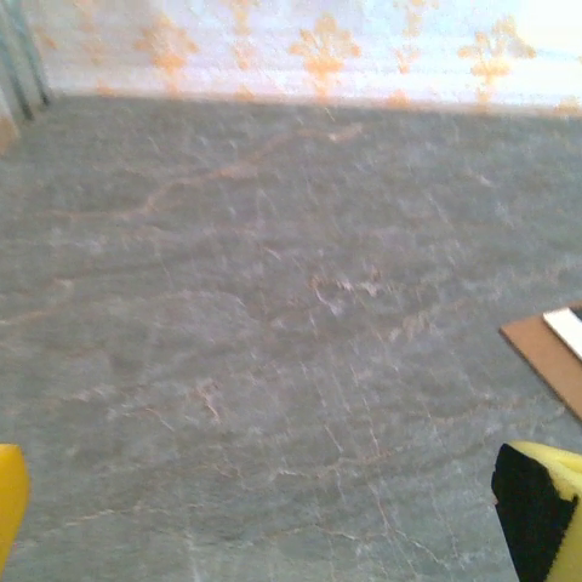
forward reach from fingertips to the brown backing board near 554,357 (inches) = 4.9
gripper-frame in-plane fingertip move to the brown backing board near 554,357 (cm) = 14.3 to the right and 5.5 down
